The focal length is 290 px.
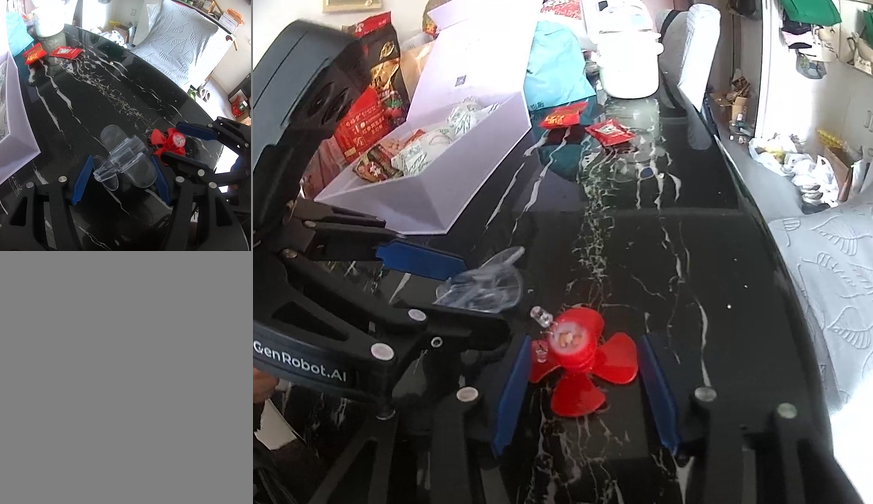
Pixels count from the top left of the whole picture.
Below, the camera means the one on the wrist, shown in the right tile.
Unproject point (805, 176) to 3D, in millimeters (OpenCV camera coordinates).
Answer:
(1490, -496, 1263)

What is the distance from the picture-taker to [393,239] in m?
0.147

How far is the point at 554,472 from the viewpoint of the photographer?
0.311ft

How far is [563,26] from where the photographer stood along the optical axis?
1.327 feet

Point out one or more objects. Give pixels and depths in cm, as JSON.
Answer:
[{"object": "open white box", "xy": [438, 183], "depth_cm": 21.8}, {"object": "teal bag", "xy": [555, 62], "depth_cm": 39.1}, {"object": "white pot", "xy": [629, 62], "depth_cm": 35.2}, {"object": "red fan propeller", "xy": [583, 361], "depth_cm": 10.8}]

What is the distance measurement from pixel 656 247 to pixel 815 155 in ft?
7.181

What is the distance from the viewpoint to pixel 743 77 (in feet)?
5.507

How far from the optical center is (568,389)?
0.122 m

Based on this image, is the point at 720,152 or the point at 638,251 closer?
the point at 638,251

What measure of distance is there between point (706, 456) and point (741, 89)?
2.513m

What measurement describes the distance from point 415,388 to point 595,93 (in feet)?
1.673

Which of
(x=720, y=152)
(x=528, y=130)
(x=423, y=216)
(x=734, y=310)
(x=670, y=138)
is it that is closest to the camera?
(x=734, y=310)

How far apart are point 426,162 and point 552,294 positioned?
18.9 centimetres

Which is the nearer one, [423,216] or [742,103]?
[423,216]

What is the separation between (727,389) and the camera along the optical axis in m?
0.104

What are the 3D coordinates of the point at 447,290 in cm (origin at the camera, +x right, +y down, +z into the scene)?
(-6.7, 2.2, 15.5)

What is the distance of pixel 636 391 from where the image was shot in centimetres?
11.5

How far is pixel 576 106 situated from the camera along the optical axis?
1.196 feet
